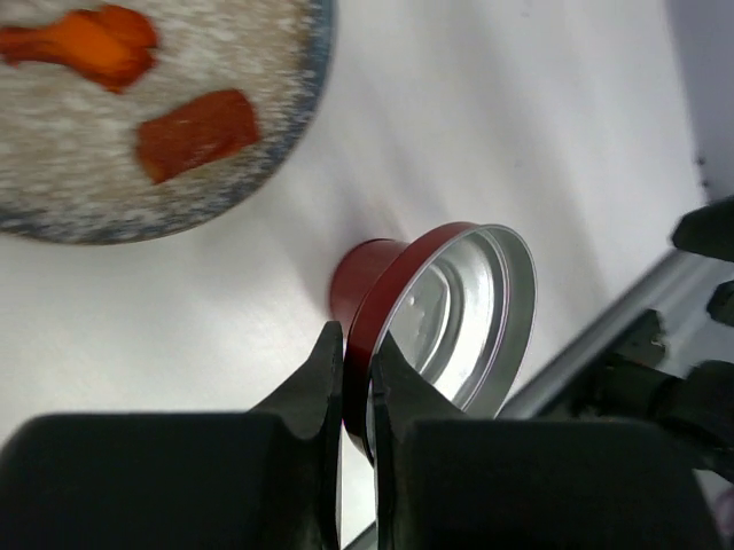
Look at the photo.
depth of pixel (297,414) = 7.8 cm
Euclidean distance pixel (281,265) to pixel (297,414) = 23.3 cm
true distance pixel (638,203) to pixel (561,105) = 15.0 cm
